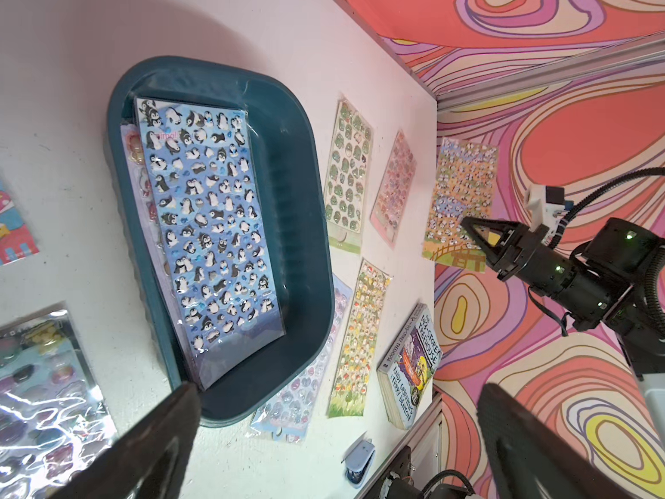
The lateral move that lines the hand up with the panda sheet at pixel (457,186) is 20 cm to the right.
Looking down the gripper's axis, the fingertips are behind the panda sheet at pixel (457,186) by 39 cm.
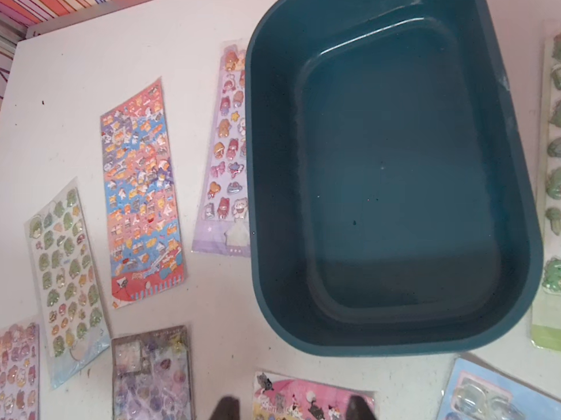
The lateral move that lines the hand up with the box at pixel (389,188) is 7 cm to the right.
Looking down the gripper's axis, the fingertips are behind the box by 21 cm.
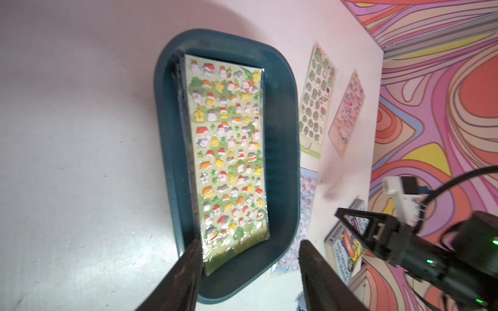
The lateral move that lines the hand up with the storage box at pixel (285,121) is 5 cm to the right.
Looking down the gripper's axis, the fingertips are behind the storage box at pixel (285,121) by 17 cm.
